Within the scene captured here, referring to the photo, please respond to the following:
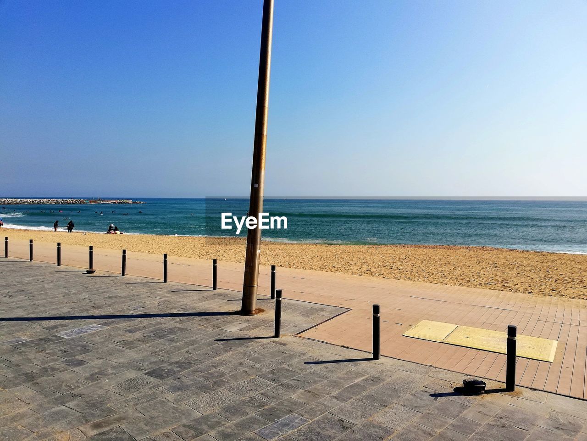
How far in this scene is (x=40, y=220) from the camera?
222 feet

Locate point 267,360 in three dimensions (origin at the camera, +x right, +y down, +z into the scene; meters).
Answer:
(-0.42, 2.26, 6.47)

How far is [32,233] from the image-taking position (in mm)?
40250

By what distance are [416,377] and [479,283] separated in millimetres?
10849

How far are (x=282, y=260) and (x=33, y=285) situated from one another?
12327mm

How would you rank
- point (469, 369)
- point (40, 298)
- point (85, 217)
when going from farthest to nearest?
1. point (85, 217)
2. point (40, 298)
3. point (469, 369)

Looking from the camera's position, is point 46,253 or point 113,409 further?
point 46,253

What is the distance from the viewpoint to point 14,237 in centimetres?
3281

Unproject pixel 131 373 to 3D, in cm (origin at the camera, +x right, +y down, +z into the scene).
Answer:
(-238, 224, 590)

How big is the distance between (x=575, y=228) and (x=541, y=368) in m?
62.2

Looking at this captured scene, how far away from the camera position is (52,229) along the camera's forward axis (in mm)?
48625

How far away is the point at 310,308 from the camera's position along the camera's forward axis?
32.6 ft

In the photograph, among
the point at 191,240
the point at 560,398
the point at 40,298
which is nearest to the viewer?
the point at 560,398

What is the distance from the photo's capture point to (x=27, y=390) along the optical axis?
526 cm

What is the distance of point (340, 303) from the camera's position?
1070 centimetres

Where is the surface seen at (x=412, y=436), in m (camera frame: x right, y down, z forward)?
(1.29, 2.33, 4.35)

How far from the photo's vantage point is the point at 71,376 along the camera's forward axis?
18.8 feet

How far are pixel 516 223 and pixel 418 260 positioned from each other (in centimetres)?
5110

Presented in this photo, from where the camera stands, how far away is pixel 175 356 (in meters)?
6.59

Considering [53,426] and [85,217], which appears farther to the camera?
[85,217]

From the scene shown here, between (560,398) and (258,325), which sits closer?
(560,398)

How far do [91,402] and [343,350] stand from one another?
398cm

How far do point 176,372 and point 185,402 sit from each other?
0.96m
